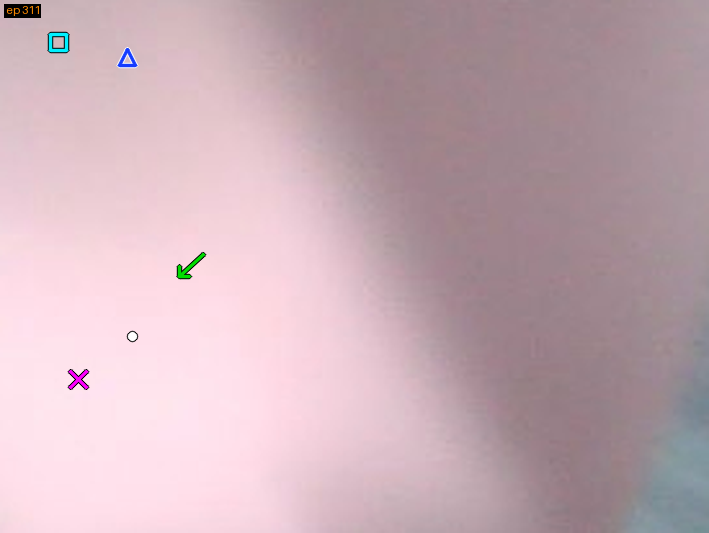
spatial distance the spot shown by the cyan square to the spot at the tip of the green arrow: 0.013 m
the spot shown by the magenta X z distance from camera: 0.068 m
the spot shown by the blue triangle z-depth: 0.061 m
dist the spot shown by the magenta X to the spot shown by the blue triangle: 0.018 m
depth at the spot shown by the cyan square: 0.061 m
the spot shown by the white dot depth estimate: 0.066 m
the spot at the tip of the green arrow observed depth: 0.065 m
